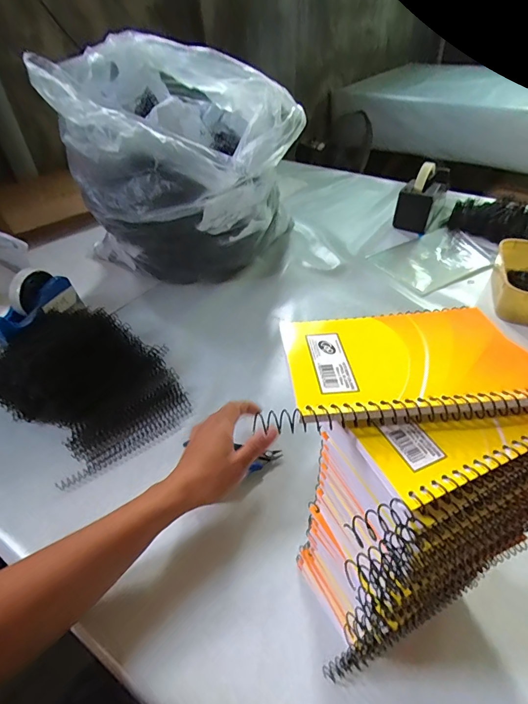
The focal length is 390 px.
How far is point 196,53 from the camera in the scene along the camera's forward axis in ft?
1.858

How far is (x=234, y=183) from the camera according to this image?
1.949 feet

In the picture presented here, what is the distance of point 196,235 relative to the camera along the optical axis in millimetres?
656

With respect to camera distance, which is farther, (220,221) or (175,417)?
(220,221)

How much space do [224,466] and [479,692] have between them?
28.3cm

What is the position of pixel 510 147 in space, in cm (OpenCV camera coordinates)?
(116.8, -96.9, 183.2)

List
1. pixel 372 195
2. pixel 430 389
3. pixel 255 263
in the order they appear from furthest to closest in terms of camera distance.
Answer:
pixel 372 195 > pixel 255 263 > pixel 430 389

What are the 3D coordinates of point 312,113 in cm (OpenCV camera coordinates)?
(26.4, -130.2, 211.4)

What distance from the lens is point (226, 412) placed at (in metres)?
0.428

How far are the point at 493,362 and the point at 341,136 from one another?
5.220ft

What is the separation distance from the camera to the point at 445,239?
2.934ft

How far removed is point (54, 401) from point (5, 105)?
84.9 cm

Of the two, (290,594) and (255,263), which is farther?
(255,263)

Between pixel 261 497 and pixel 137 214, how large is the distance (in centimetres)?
43.1

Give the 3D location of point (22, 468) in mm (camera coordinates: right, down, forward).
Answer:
(-305, 147, 488)

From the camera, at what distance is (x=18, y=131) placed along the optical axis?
1015mm

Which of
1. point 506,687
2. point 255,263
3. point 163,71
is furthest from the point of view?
point 255,263

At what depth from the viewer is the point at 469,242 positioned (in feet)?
2.895

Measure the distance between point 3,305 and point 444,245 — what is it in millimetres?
898

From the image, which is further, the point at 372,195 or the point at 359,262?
the point at 372,195

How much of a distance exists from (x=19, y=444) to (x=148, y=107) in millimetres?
558

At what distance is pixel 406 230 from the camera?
92.7 cm

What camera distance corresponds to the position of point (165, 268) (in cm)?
74.7
